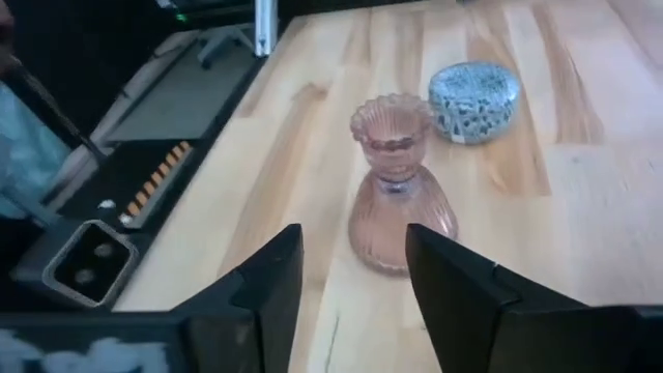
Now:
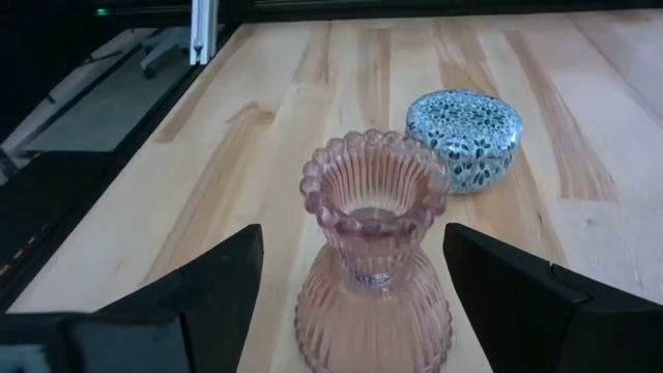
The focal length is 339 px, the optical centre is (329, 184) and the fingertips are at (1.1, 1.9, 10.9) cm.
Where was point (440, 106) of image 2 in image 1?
[455, 75]
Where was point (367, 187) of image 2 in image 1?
[390, 127]
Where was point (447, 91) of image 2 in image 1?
[464, 63]
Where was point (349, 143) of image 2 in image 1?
[379, 102]
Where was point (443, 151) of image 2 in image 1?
[454, 109]
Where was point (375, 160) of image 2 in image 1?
[395, 112]
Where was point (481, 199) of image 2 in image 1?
[489, 146]
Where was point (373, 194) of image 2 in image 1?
[394, 131]
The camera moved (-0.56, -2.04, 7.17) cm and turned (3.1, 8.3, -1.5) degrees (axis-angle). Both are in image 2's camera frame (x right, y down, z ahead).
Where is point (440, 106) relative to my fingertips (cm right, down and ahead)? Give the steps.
Match in image 1: (455, 75)
Lens distortion: small
With the camera's turn undone = (455, 75) rotated by (-3.1, -8.3, 1.5) degrees = (403, 101)
Parallax in x = 403 − 440 = -37 px
Pixels from centre = 403 − 329 = 74 px
Depth = (focal length × move right − pixels from centre × move ahead) / parallax = (339 × (-0.56) − 74 × 7.17) / (-37) = (-189.84 − 530.58) / (-37) = -720.42 / (-37) = 19.5 cm
Right of the camera ≈ 6.5 cm
Down from the camera ≈ -4.6 cm
From the fingertips = (right, down, depth) − fingertips = (6.5, -4.6, 19.5) − (1.1, 1.9, 10.9) = (5.4, -6.5, 8.6) cm
Is that point where the fingertips would close? no
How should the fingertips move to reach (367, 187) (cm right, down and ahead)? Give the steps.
Match in image 1: (390, 127)
Lens distortion: small
With the camera's turn undone = (390, 127) rotated by (-3.1, -8.3, 1.5) degrees = (341, 147)
Parallax in y = 147 − 187 = -40 px
Pixels from centre = 147 − 184 = -37 px
Depth = (focal length × move down − pixels from centre × move ahead) / parallax = (339 × (-2.04) − (-37) × 7.17) / (-40) = (-691.56 − (-265.29)) / (-40) = -426.27 / (-40) = 10.7 cm
Right of the camera = (x − centre x) × depth / focal length = (367 − 329) × 10.7 / 339 = 1.2 cm
Down from the camera = (y − centre y) × depth / focal length = (187 − 184) × 10.7 / 339 = 0.1 cm
From the fingertips = (right, down, depth) − fingertips = (1.2, 0.1, 10.7) − (1.1, 1.9, 10.9) = (0.1, -1.8, -0.2) cm
Is that point where the fingertips would close? maybe
